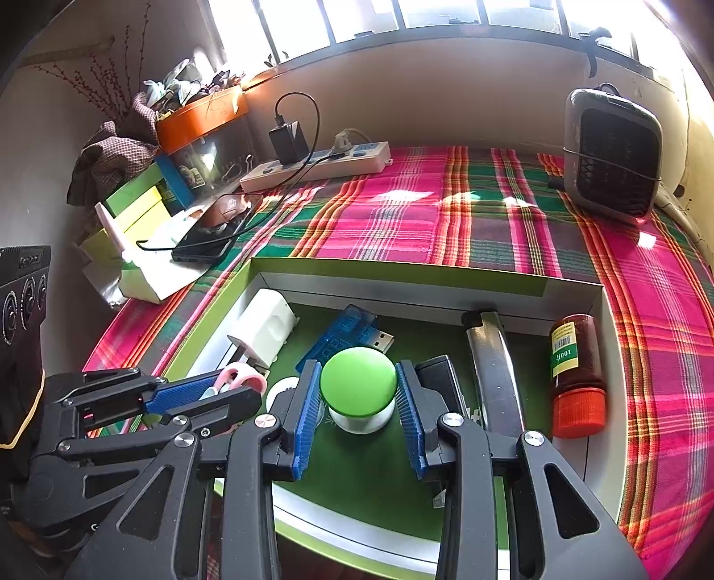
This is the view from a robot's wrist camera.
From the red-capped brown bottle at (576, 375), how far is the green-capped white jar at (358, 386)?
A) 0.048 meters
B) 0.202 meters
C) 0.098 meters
C)
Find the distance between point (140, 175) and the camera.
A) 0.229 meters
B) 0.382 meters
B)
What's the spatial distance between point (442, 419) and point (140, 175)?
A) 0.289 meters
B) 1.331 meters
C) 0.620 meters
C)
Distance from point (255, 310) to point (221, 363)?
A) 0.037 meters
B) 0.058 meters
B)
